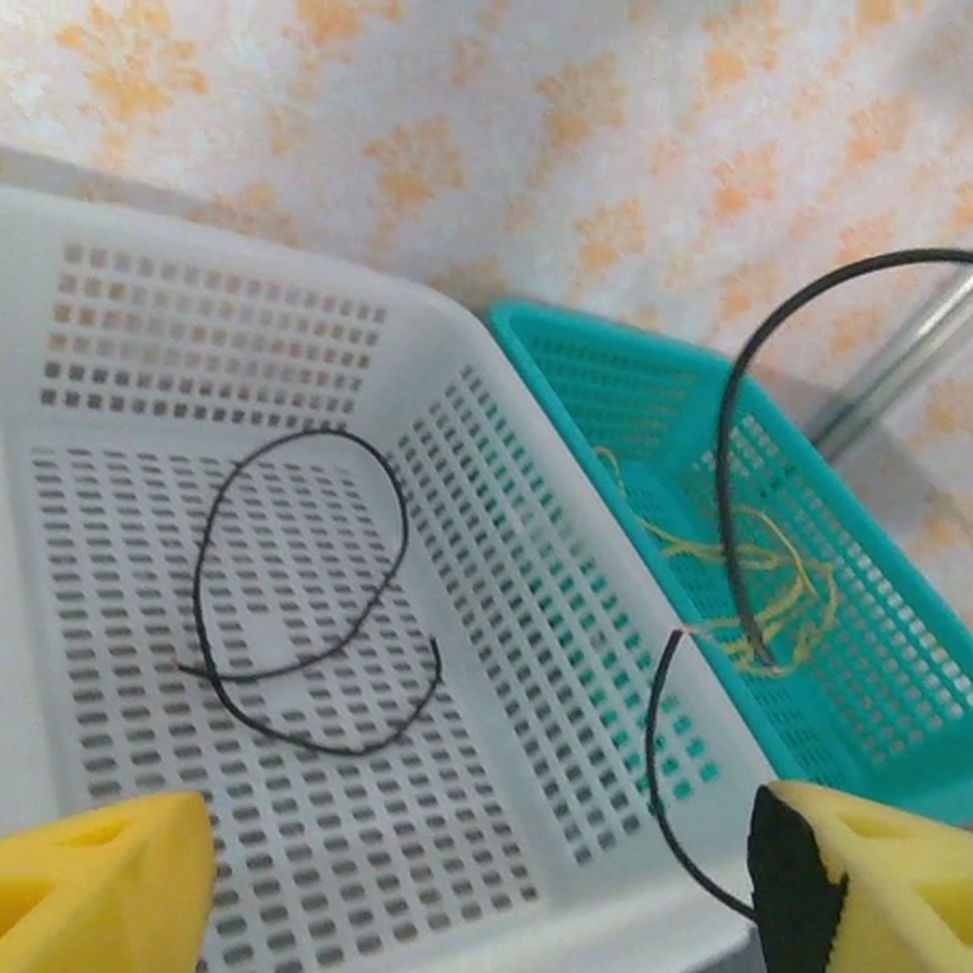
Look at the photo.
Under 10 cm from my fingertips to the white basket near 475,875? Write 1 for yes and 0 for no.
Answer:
0
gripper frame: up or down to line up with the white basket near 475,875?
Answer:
down
